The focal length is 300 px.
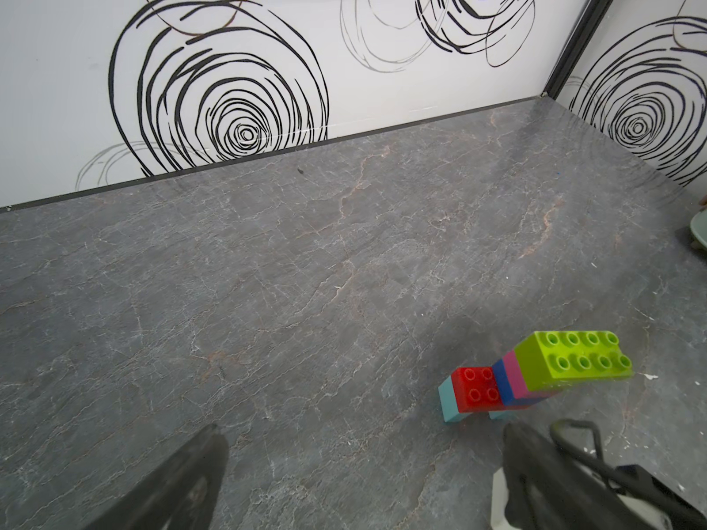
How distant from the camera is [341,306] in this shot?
351 millimetres

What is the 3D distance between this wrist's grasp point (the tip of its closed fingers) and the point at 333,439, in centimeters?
20.5

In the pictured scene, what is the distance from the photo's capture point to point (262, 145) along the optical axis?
0.531 meters

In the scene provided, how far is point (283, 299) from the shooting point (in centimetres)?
35.1

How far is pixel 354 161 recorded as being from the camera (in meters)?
0.510

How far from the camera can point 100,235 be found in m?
0.383

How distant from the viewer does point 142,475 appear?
0.250 meters

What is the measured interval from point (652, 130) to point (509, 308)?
594 mm

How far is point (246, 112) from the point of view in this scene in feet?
1.589

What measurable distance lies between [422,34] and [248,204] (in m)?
0.415

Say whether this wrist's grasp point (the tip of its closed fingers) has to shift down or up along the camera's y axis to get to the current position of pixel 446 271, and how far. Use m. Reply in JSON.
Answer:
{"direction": "up", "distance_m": 0.043}

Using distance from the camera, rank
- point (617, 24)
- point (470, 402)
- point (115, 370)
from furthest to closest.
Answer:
point (617, 24)
point (115, 370)
point (470, 402)

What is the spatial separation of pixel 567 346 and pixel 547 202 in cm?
36.8

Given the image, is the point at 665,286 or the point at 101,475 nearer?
the point at 101,475

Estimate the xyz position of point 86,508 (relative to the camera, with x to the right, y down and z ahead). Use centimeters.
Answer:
(-20.7, 17.7, 23.6)

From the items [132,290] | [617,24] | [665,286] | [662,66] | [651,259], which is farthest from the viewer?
[617,24]

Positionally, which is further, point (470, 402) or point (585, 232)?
point (585, 232)

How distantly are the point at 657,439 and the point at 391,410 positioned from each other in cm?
27.6

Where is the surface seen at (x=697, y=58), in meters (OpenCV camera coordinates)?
(0.634, -0.356, 0.524)

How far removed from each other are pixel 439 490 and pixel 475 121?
24.37 inches

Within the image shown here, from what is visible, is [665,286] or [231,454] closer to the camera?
[231,454]

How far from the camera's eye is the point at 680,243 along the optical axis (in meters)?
0.457

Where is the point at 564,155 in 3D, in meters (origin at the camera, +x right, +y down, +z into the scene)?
(0.422, -0.205, 0.577)

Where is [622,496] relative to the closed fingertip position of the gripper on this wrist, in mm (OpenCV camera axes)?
(166, 85, 84)

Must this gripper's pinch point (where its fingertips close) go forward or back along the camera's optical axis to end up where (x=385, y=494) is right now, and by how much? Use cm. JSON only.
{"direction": "forward", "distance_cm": 15.7}

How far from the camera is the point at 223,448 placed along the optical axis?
0.096 metres

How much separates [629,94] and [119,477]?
101.8 cm
